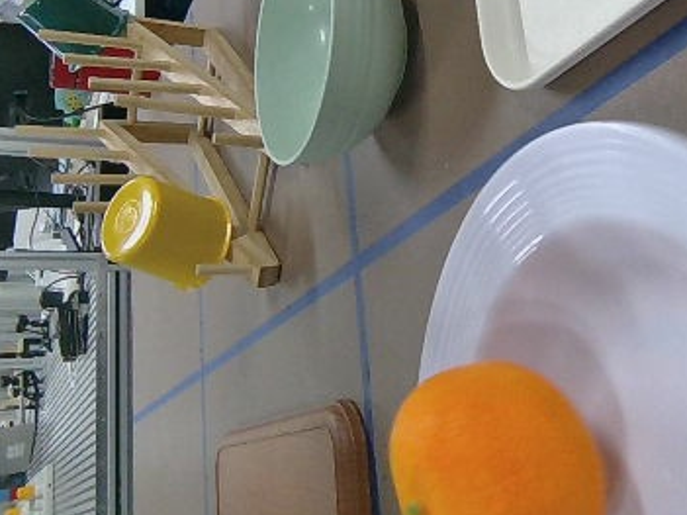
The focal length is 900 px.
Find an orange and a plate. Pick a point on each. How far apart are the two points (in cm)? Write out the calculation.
Orange: at (496, 463), depth ≈ 27.8 cm
Plate: at (621, 263), depth ≈ 28.3 cm
Offset across the image ≈ 7.3 cm
Depth offset = 28.3 - 27.8 = 0.5 cm
Straight-line distance = √(offset across the image² + depth offset²) = √(7.3² + 0.5²) = 7.3 cm
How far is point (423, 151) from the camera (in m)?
0.468
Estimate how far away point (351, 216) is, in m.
0.552
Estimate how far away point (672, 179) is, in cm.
25.0
